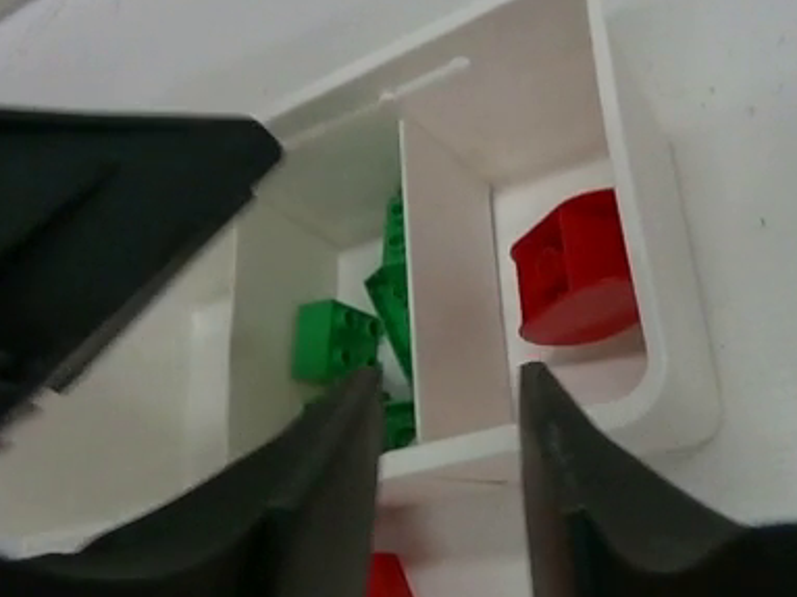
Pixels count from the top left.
Prompt: How far must the fingertips go to be at the green brick at column 338, row 338 in centimetres? Answer in JSON.
Response: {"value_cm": 19.2}

